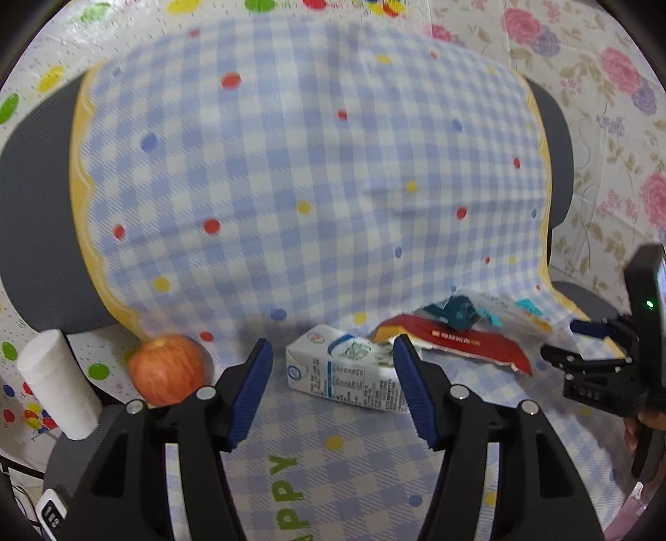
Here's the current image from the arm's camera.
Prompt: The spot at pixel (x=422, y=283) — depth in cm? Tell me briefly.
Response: Estimated at 28.3 centimetres.

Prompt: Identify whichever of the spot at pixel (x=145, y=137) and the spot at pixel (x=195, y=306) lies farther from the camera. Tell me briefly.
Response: The spot at pixel (x=195, y=306).

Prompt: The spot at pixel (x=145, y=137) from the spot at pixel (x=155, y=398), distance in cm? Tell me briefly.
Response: Best guess: 21.8 centimetres.

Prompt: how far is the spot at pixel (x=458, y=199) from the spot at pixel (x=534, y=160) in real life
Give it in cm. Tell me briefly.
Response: Best guess: 17.3 centimetres.

